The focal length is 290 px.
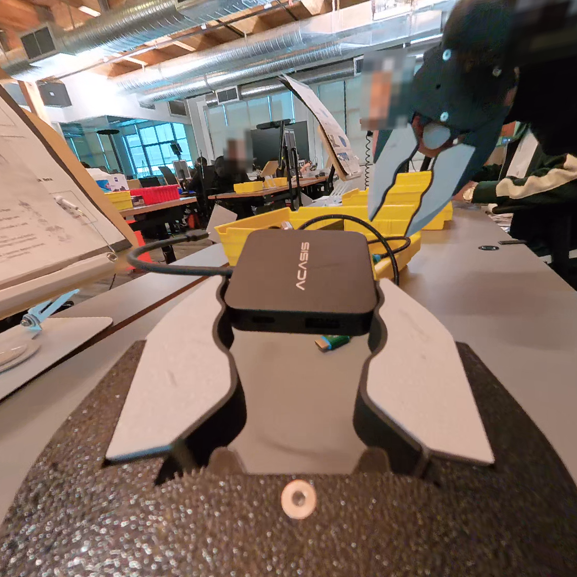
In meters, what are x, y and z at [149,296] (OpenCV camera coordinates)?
(-0.247, 0.019, 0.524)

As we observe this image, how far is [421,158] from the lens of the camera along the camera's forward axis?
3.97 metres

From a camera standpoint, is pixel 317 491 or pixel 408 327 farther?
pixel 408 327

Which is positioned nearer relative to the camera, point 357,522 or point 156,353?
point 357,522

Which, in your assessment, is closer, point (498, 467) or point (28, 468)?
point (498, 467)

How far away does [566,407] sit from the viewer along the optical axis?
0.20m

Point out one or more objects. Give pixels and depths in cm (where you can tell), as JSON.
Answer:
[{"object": "dark jacket", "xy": [535, 188], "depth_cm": 76.9}, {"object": "green HDMI plug", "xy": [332, 342]}, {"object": "tilted document stand", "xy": [16, 202], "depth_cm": 32.9}, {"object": "grey table", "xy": [495, 331], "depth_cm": 29.4}, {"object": "black switch", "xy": [300, 269], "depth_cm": 12.4}]

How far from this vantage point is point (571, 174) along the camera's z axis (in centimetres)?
70.7

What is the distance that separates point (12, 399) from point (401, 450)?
39.1 cm

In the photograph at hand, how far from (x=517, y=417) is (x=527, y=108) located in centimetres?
34.3

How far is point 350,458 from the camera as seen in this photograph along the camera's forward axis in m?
0.18

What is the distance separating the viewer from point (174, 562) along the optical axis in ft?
0.13

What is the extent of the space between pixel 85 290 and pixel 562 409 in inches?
140.28

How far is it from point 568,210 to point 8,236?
3.912ft

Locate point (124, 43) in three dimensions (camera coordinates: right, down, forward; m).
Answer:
(-2.137, -3.180, 4.057)

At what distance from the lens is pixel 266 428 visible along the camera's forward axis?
219mm

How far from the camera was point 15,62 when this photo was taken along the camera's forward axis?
4533 mm

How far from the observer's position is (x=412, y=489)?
4.7cm
